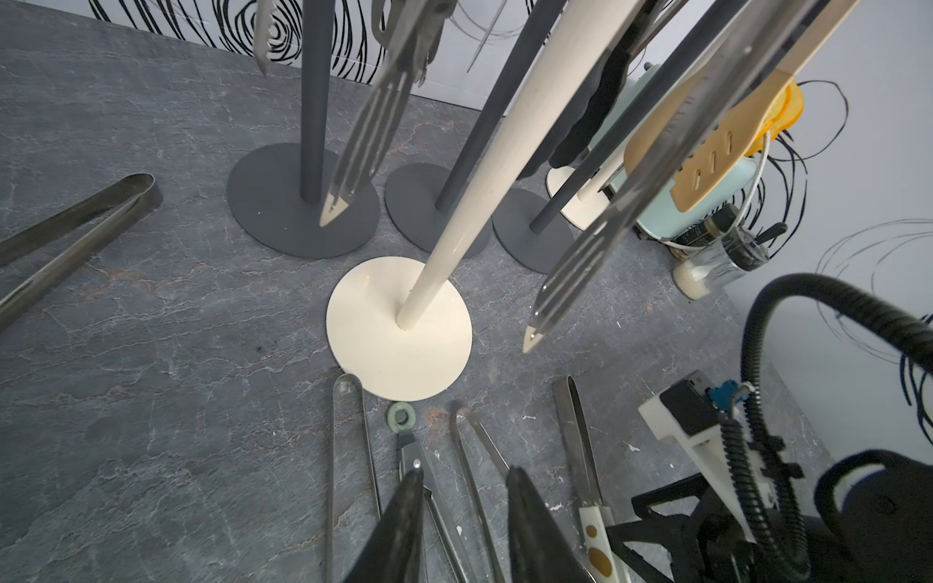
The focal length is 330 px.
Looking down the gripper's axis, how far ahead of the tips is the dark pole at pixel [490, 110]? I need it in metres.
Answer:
0.275 meters
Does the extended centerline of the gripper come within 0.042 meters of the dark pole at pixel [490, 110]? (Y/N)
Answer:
N
